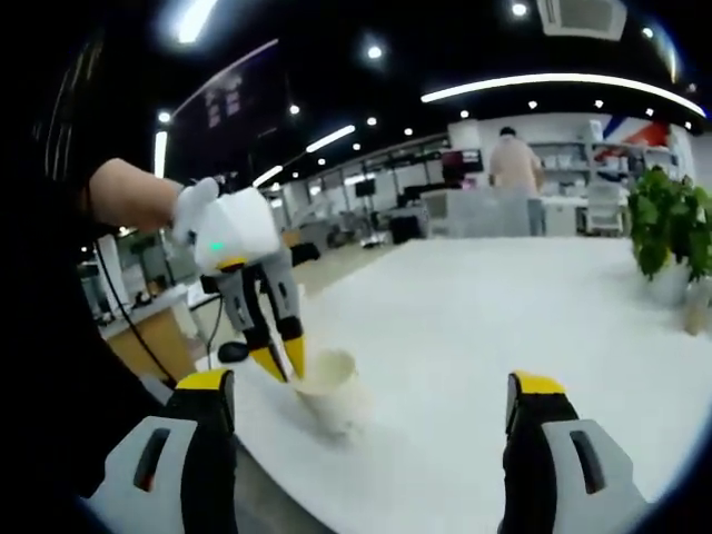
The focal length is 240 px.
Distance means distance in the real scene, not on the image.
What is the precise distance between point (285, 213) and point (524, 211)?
5630mm

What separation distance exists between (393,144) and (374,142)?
47.4 cm

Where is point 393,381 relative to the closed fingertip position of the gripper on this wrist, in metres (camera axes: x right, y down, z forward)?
(0.029, 0.118, 0.216)

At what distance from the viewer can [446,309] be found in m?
0.519

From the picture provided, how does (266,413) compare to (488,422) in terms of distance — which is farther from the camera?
(266,413)

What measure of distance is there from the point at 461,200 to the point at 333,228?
4.633m

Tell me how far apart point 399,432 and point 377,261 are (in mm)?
845

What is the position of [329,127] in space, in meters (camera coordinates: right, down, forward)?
(-0.791, -3.012, 4.247)

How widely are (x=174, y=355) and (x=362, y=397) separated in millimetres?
1995

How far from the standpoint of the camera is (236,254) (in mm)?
149

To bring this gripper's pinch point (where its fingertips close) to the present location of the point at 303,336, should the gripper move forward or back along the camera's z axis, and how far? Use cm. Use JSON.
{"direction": "forward", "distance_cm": 9.1}

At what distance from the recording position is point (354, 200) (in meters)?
5.557

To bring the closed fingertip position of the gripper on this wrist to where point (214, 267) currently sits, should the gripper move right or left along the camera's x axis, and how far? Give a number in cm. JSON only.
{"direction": "left", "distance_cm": 12.6}

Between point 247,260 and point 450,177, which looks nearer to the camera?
point 247,260

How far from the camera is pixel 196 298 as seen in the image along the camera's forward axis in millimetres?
544

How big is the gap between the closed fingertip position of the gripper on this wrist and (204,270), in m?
0.149

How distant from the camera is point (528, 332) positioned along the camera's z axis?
1.170 ft

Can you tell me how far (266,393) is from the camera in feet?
1.165

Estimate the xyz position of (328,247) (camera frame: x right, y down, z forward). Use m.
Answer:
(-0.922, -0.562, 5.543)

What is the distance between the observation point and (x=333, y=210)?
18.580ft

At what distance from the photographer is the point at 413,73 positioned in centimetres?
264.7

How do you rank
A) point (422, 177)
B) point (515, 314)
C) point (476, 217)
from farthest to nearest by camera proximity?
1. point (422, 177)
2. point (476, 217)
3. point (515, 314)

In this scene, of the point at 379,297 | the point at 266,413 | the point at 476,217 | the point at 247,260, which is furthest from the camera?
the point at 476,217

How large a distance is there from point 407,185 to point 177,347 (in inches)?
210.72

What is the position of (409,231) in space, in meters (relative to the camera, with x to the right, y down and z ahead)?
(0.817, -0.759, 4.481)

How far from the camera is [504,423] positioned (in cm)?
20.9

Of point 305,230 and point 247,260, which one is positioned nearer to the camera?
point 247,260
